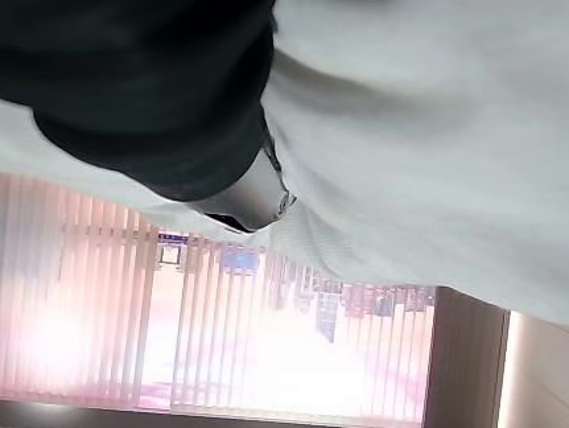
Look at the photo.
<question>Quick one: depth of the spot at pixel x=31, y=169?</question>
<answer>15.7 cm</answer>
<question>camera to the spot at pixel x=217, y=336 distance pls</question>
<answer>183.8 cm</answer>
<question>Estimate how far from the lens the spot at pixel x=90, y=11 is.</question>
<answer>6.2 cm</answer>
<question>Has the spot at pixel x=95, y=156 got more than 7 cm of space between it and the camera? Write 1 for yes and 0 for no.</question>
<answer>1</answer>
